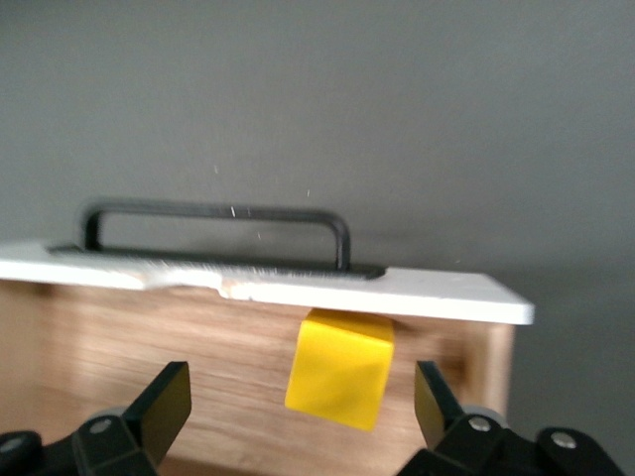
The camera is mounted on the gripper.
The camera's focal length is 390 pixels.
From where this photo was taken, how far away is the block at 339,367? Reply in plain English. The camera sees the block at 339,367 at a depth of 195 millimeters.
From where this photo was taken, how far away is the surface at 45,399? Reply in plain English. The camera sees the surface at 45,399 at a depth of 281 millimeters.
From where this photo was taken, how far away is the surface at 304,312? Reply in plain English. The camera sees the surface at 304,312 at a depth of 247 millimeters.
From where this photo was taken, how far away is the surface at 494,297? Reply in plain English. The camera sees the surface at 494,297 at a depth of 181 millimeters.
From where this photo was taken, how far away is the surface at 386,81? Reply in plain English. The camera sees the surface at 386,81 at a depth of 337 millimeters.
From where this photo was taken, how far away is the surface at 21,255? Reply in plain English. The camera sees the surface at 21,255 at a depth of 222 millimeters.
